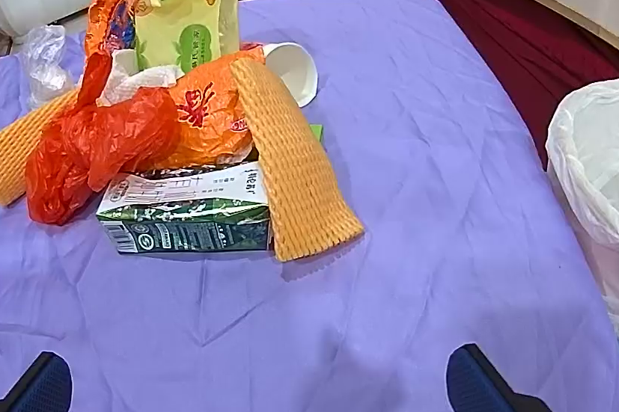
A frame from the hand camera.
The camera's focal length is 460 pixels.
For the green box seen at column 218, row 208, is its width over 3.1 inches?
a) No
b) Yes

a)

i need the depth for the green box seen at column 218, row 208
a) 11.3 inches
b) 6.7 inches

a)

